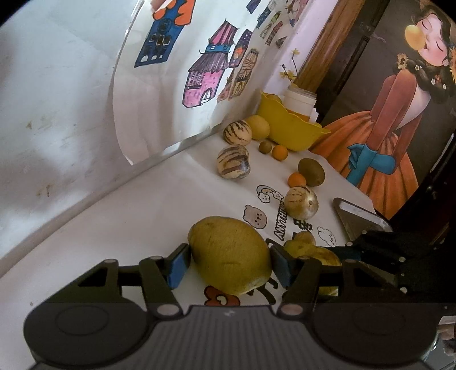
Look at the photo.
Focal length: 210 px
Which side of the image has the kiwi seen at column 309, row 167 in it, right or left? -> right
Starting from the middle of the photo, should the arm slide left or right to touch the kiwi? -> right
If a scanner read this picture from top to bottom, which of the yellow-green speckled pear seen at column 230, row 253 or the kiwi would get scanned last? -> the yellow-green speckled pear
